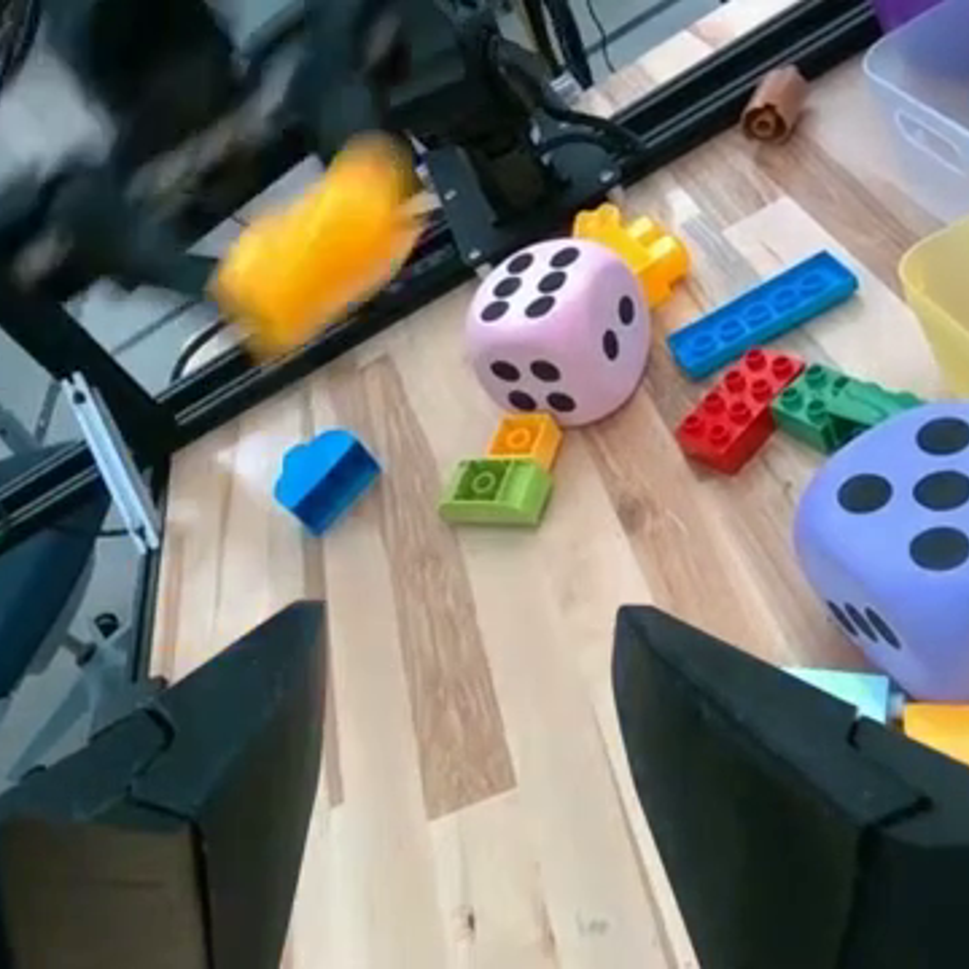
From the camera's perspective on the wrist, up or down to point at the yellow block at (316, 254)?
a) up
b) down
a) up
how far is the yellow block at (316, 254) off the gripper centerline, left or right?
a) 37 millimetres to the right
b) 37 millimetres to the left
b) 37 millimetres to the left
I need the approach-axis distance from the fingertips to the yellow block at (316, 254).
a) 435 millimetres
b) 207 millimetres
b) 207 millimetres
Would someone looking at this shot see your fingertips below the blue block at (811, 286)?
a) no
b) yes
b) yes
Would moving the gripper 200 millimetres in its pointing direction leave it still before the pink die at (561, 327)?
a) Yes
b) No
a) Yes
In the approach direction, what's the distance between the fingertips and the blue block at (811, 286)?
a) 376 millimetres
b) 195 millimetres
a) 376 millimetres
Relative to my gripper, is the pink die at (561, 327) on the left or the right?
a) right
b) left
a) right
